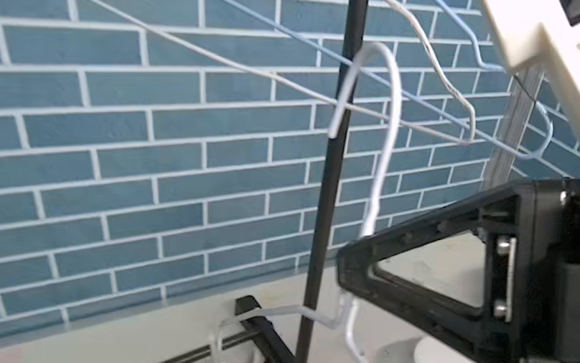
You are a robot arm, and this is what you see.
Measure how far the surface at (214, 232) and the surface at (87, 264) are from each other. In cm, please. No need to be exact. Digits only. 16
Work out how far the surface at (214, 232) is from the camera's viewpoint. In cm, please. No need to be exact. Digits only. 72
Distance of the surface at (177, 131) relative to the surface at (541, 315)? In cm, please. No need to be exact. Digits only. 55
